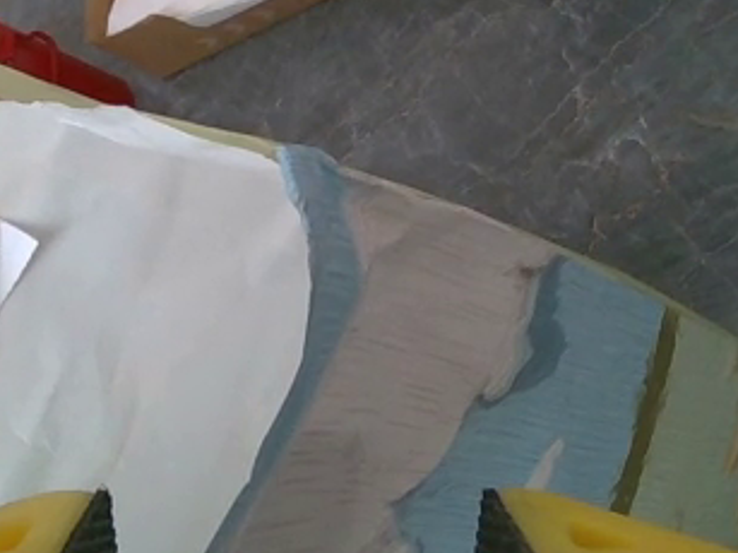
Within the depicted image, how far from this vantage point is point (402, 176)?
43.7cm

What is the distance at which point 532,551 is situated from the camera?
0.079m

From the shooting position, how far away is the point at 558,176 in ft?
1.277

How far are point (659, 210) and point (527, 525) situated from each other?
0.975ft

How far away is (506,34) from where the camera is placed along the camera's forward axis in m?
0.418

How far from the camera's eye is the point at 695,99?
36.2cm

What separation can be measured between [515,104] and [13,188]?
278mm

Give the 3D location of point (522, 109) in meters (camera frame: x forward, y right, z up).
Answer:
(0.406, 0.066, 0.072)

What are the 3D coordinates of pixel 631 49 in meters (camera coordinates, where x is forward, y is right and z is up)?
(0.381, 0.105, 0.092)

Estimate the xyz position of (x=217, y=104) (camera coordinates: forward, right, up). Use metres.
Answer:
(0.526, -0.087, 0.098)

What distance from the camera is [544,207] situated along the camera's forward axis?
0.390 metres

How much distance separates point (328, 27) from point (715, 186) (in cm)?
22.2

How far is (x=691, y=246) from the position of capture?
0.352 m

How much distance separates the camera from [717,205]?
1.146 ft

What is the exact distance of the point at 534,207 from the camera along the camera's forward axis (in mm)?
394
